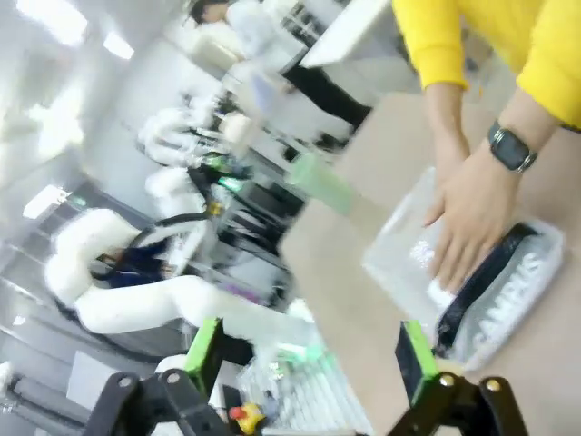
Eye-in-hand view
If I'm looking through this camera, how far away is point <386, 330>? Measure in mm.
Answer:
548 mm
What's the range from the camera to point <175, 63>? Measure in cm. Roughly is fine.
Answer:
432 cm
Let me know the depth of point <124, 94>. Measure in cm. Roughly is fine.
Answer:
423 cm
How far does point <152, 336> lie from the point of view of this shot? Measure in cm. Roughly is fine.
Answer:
335 cm
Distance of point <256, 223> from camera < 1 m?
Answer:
Nope
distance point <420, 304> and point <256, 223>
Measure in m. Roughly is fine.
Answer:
1.87 m
